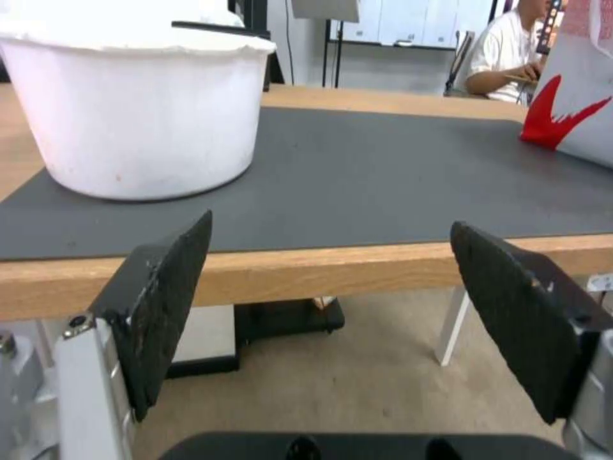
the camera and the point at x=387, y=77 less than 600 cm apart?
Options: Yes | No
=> Yes
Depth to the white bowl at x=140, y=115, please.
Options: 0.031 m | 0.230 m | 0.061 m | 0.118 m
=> 0.230 m
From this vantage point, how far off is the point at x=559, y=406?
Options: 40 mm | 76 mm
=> 76 mm
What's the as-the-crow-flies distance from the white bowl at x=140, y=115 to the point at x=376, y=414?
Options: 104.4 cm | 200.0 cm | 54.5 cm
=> 104.4 cm
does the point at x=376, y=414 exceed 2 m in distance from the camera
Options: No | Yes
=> No
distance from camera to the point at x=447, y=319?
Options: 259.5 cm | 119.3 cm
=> 119.3 cm
